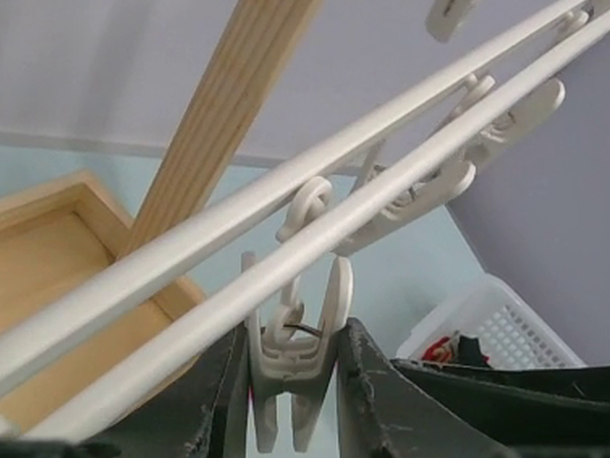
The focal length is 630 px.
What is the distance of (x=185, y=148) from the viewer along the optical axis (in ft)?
1.722

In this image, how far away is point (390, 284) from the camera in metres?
0.858

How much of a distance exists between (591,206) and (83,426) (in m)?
0.952

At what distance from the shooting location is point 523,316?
0.784m

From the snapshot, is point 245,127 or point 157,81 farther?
point 157,81

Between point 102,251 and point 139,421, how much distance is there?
59.3cm

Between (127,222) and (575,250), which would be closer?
(127,222)

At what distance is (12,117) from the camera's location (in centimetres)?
69.1

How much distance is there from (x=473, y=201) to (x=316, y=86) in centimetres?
39.2

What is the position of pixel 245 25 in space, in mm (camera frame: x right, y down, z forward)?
(-42, -142, 447)

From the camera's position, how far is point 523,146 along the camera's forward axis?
40.11 inches

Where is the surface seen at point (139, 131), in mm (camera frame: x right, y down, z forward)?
(-203, -119, 782)

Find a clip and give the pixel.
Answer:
(296, 407)

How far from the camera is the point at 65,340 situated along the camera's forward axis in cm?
9.2

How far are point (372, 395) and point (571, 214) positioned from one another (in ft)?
3.071

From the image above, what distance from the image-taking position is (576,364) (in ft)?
2.508

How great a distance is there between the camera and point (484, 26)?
2.882 feet

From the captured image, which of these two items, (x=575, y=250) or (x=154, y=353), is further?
(x=575, y=250)
